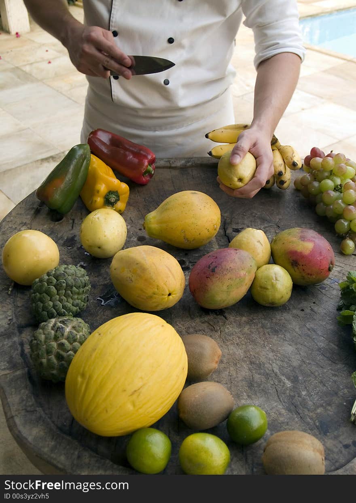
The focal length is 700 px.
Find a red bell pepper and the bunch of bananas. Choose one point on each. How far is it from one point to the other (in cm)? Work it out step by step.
Red bell pepper: pixel (123, 155), depth: about 144.4 cm
Bunch of bananas: pixel (278, 153), depth: about 142.7 cm
Gap in the image plane: about 31.7 cm
Depth gap = 144.4 - 142.7 = 1.7 cm
Total distance = sqrt(gap in the image plane^2 + depth gap^2) = sqrt(31.7^2 + 1.7^2) = 31.7 cm
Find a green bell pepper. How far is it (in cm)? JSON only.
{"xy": [66, 180], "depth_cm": 133.3}
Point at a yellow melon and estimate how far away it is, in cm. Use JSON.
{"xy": [126, 374], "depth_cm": 98.7}
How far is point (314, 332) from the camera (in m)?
1.15
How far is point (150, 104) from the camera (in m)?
1.49
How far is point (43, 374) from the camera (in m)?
1.06
